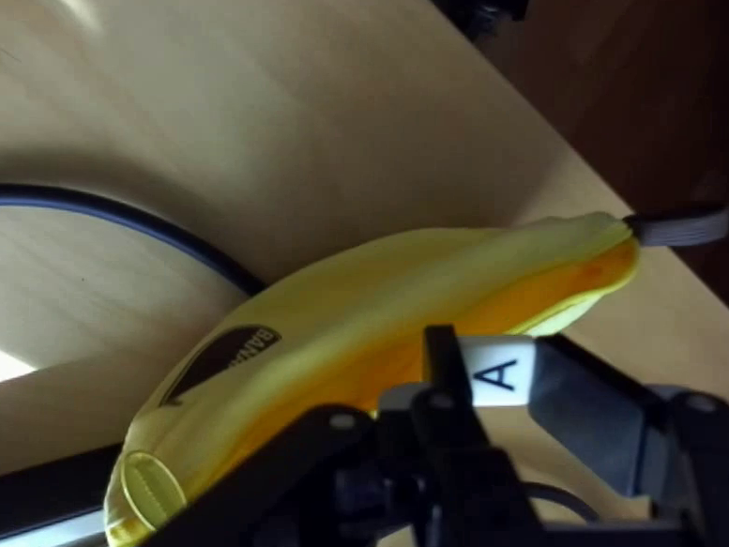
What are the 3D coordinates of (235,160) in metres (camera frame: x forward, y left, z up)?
(0.259, 0.048, 0.042)

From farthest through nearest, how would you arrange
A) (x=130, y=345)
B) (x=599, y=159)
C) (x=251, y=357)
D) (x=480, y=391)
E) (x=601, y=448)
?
1. (x=599, y=159)
2. (x=130, y=345)
3. (x=251, y=357)
4. (x=480, y=391)
5. (x=601, y=448)

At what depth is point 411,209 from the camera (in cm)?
28.7

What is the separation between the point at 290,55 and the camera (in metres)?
0.256

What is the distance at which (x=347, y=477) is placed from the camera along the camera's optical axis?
108mm

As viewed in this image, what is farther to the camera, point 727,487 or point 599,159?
point 599,159

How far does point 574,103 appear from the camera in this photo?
1.135 m

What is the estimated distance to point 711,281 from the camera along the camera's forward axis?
1.324m

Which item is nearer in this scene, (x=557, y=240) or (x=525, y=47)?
(x=557, y=240)

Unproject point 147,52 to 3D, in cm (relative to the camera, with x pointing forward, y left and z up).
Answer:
(24.0, 7.4, 7.6)

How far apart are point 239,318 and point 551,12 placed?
99.1 centimetres

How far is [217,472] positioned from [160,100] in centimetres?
13.1

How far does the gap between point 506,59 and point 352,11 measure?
0.881 m

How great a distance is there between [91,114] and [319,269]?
95mm

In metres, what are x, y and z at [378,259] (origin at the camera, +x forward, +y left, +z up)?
(0.257, -0.005, 0.005)

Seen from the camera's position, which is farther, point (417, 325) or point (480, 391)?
point (417, 325)

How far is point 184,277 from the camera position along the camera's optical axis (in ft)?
0.867

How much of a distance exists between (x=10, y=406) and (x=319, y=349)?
4.88 inches

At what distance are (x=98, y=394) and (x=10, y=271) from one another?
56mm

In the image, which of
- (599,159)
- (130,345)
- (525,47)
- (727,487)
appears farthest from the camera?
(599,159)

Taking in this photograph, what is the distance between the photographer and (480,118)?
0.941 feet

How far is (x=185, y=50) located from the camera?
0.799ft

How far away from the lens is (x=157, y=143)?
0.815 feet
